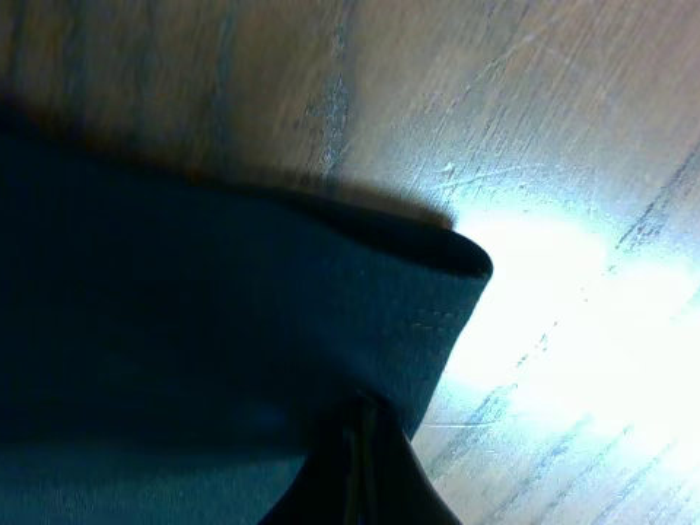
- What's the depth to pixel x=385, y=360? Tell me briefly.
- Pixel x=385, y=360 lies at roughly 3.5 inches from the camera.
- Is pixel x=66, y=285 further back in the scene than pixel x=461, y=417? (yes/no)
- No
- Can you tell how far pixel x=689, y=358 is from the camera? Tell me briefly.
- Relative to the camera, pixel x=689, y=358 sits at a depth of 4.0 inches.
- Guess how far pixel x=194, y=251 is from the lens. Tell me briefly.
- Pixel x=194, y=251 is at a depth of 3.0 inches.
